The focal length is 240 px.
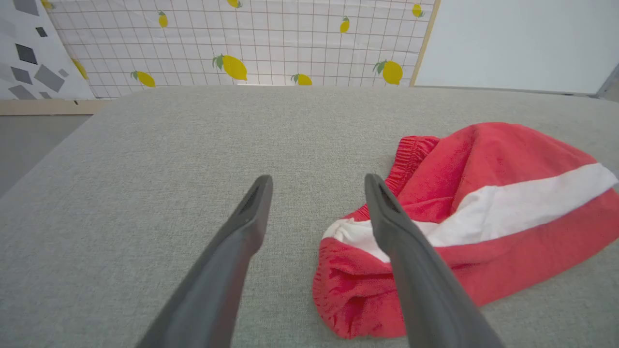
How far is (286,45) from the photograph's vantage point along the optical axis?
837 millimetres

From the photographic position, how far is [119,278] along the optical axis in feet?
0.564

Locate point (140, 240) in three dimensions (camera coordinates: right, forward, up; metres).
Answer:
(-0.141, 0.194, -0.062)

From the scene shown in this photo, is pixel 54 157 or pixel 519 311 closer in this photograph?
pixel 519 311

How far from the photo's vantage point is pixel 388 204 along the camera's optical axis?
94mm

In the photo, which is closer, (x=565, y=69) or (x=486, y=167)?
(x=486, y=167)

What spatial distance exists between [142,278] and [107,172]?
0.485 ft

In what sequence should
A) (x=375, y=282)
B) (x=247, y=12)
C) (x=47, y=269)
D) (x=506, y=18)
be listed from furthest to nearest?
(x=506, y=18), (x=247, y=12), (x=47, y=269), (x=375, y=282)

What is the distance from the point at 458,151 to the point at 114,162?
363 millimetres

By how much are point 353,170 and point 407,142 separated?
6.1 cm

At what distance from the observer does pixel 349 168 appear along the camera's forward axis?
0.838ft

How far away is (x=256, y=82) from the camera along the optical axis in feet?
3.039

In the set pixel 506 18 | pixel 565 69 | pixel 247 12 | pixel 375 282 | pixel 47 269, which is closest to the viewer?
pixel 375 282

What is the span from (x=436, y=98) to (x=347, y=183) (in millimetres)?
268

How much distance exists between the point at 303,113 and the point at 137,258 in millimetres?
249

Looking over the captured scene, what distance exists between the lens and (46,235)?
0.644 feet

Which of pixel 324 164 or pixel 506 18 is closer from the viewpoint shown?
pixel 324 164

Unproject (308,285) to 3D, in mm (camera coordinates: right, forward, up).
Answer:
(-1, 173, -88)

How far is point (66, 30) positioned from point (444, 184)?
1.198m

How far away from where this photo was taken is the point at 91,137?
0.305m

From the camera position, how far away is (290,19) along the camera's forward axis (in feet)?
2.567

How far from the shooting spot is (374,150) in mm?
278

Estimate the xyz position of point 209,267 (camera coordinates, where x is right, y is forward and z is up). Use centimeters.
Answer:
(-2.8, 6.6, -2.8)
